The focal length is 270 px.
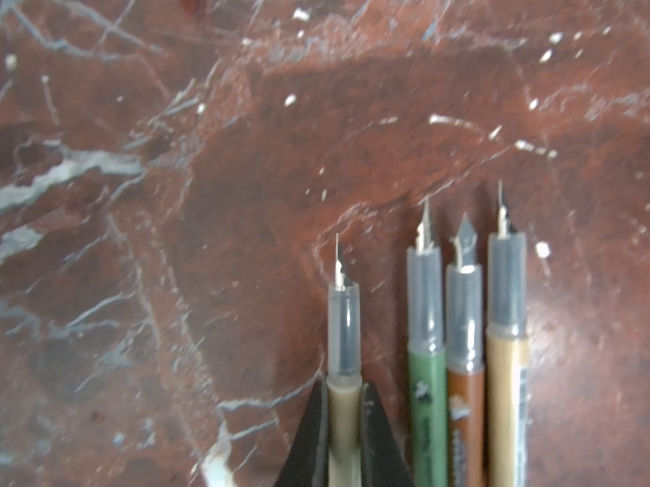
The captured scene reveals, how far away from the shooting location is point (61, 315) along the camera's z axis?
10.8cm

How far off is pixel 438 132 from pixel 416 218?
2.8 cm

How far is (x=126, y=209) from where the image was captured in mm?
103

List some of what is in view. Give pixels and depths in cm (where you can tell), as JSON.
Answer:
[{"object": "tan pen", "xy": [505, 358], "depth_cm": 8.2}, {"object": "beige pen", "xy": [343, 338]}, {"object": "marble table", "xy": [167, 211], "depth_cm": 10.1}, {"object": "brown pen", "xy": [466, 379], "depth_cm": 8.4}, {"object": "green pen", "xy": [427, 379], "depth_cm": 8.5}]

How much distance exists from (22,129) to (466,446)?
0.600 ft

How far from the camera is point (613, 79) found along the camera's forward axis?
0.267 ft

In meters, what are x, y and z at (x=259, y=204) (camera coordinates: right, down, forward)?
(-0.022, -0.013, 0.097)

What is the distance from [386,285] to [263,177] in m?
0.055

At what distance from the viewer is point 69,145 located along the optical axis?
0.103 metres

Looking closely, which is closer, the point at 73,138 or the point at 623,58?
the point at 623,58

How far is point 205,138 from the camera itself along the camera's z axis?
0.098m

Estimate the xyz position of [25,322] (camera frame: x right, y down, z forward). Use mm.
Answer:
(-110, 27, 110)

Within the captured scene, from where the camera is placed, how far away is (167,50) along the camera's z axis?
0.318 ft

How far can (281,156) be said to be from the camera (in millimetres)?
95

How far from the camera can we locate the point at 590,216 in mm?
85

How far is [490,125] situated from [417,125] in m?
0.024
